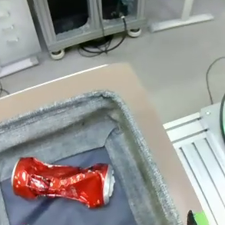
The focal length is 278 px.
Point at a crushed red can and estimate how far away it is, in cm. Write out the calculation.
Pixel: (60, 182)
Edge pixels: (11, 178), (113, 187)
Apparent span = sqrt((113 - 11)^2 + (187 - 178)^2) = 102 px
True span ≈ 12.7 cm
Distance = focal length * true span / apparent span = 278 * 12.7 / 102 = 34.6 cm
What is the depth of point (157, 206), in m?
0.339
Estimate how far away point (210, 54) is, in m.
1.571
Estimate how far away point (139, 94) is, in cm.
44.3
